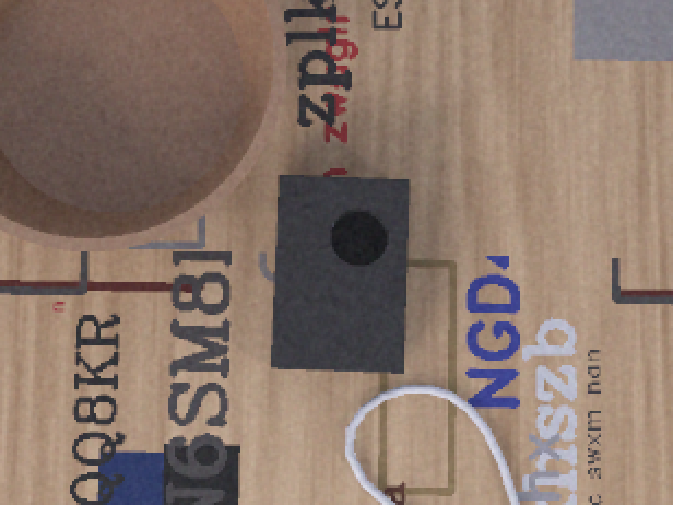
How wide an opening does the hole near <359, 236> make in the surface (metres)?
0.022
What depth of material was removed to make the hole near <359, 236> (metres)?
0.013
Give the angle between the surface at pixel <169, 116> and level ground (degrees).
0
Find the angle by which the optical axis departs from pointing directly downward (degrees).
5
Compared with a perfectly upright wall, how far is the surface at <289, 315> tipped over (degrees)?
90
